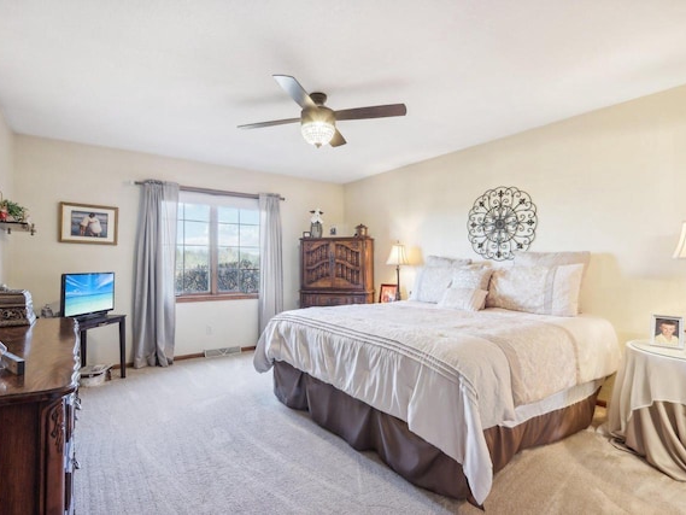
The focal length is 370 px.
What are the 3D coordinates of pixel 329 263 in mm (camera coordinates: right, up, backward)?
(-188, -88, -5384)

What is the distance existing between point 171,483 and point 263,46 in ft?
8.60

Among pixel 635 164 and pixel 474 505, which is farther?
pixel 635 164

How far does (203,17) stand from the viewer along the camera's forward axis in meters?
2.02

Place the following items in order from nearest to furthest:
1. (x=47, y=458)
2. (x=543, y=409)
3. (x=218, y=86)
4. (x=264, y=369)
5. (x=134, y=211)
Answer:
(x=47, y=458) → (x=543, y=409) → (x=218, y=86) → (x=264, y=369) → (x=134, y=211)

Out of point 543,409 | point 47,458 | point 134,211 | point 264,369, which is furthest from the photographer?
point 134,211

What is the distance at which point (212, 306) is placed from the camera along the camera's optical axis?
5.07 metres

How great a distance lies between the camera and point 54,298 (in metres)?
4.04

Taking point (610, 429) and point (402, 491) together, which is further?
point (610, 429)

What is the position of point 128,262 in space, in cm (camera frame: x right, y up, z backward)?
(-258, -6, -451)

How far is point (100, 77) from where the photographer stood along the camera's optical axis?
2693 millimetres

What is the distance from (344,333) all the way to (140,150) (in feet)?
11.8

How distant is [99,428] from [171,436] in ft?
1.95

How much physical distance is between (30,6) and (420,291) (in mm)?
3680

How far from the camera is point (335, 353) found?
102 inches

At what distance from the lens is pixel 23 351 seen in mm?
1491

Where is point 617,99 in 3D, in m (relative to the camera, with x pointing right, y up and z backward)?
(2.26, 1.30, -2.99)

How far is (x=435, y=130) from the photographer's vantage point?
3.73 metres

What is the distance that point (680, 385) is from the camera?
208cm

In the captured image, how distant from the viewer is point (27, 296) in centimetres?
226

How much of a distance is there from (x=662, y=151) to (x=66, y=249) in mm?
5749

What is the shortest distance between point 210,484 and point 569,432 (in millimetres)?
2390

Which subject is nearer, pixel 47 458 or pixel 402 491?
pixel 47 458
